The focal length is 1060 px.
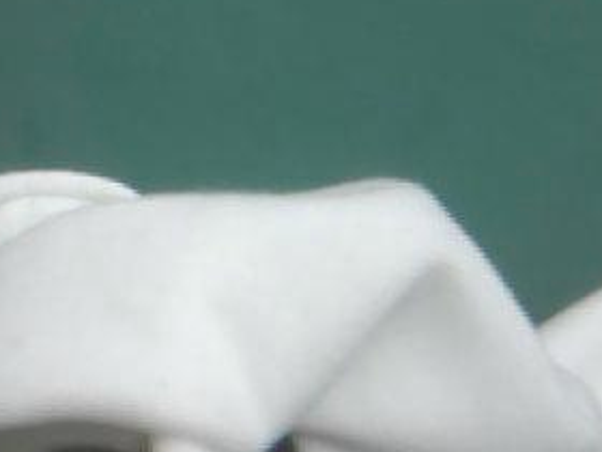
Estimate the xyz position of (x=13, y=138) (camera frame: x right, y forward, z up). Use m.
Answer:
(-0.096, 0.350, 0.029)

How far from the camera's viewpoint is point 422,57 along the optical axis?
400mm

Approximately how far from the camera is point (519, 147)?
0.40m

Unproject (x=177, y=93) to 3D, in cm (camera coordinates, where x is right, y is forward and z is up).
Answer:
(-4.3, 37.1, 4.7)

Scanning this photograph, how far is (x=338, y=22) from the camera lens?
0.40 meters

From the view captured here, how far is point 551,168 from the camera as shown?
0.40 metres

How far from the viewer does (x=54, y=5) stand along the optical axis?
1.215ft

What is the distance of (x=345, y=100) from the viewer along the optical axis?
38.6 centimetres

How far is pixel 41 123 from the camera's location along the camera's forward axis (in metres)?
0.35

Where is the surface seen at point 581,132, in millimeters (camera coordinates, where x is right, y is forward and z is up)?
(102, 405, 35)

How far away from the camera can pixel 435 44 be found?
403 mm

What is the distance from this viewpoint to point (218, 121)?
37.1 centimetres
